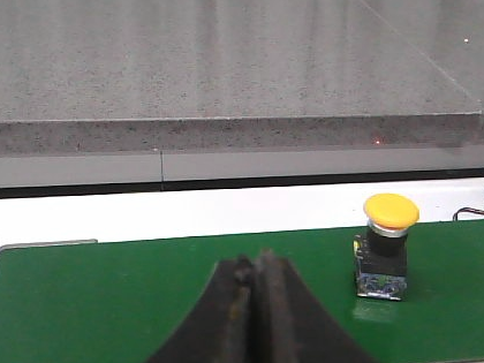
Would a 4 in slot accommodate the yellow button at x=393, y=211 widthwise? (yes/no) Yes.
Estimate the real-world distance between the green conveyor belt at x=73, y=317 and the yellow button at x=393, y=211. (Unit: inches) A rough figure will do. 9
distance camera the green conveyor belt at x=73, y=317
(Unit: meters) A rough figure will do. 0.40
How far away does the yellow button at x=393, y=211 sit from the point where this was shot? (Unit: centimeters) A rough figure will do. 42
